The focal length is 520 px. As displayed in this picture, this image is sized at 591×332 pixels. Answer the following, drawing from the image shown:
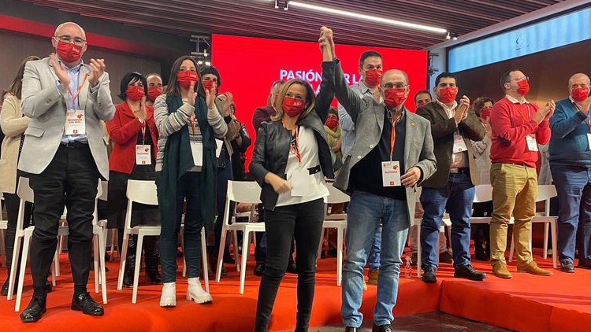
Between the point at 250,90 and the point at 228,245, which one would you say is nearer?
the point at 228,245

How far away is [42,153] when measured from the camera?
2.71 m

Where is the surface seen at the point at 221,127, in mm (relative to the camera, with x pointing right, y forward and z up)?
(-454, 3168, 238)

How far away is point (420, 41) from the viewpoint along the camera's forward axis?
8.21 meters

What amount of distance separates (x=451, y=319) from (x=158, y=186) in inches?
87.3

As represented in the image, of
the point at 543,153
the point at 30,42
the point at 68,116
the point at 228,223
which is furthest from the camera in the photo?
the point at 30,42

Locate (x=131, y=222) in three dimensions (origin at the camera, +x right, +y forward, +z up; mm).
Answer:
(-1200, 3827, -413)

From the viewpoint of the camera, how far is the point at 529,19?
7.05 metres

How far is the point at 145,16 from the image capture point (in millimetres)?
7191

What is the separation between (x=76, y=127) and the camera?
2741 millimetres

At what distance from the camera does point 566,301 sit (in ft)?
10.7

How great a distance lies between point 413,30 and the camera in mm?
7692

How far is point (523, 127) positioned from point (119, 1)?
504 cm

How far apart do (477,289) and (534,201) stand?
1.06 metres

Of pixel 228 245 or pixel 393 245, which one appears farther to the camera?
pixel 228 245

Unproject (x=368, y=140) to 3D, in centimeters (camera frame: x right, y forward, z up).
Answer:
(40, 283, 14)

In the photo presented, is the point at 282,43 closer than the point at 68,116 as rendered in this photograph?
No

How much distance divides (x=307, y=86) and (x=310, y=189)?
54 cm

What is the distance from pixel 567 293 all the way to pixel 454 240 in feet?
2.80

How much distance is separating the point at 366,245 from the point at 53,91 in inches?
71.9

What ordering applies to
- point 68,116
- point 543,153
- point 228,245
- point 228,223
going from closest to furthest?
1. point 68,116
2. point 228,223
3. point 228,245
4. point 543,153

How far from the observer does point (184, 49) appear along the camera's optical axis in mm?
8066

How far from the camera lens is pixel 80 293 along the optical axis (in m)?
2.92
